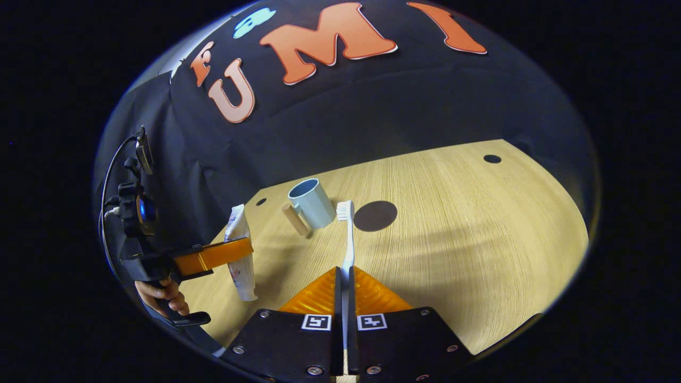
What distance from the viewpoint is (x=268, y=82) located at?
0.416 metres

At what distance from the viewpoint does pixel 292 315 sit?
64mm

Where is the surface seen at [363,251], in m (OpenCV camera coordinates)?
(0.037, 0.108, 0.286)

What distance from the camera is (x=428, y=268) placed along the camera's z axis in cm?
20.8

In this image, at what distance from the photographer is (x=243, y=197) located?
87.8 cm

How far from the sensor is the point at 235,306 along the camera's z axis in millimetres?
257

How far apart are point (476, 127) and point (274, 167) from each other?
781 millimetres

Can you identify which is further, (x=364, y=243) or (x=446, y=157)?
(x=446, y=157)

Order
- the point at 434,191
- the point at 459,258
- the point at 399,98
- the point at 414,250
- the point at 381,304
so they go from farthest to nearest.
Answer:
1. the point at 399,98
2. the point at 434,191
3. the point at 414,250
4. the point at 459,258
5. the point at 381,304

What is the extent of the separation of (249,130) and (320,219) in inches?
20.66

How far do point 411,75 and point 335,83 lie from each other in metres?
0.220

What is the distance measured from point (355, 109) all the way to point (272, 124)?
12.13 inches

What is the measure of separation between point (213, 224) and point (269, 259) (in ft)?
2.530

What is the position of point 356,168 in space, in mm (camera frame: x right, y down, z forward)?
(48, -107, 566)

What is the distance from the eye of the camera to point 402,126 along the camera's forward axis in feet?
1.481

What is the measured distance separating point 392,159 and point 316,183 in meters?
0.284

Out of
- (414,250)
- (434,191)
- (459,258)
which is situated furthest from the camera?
(434,191)

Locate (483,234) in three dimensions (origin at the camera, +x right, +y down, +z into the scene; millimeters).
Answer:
(227, 69, 199)

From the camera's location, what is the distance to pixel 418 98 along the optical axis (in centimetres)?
36.9

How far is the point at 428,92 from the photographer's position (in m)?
0.343

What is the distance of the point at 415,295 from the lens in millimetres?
181

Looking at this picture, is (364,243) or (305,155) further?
(305,155)

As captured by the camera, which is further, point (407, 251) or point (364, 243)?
point (364, 243)
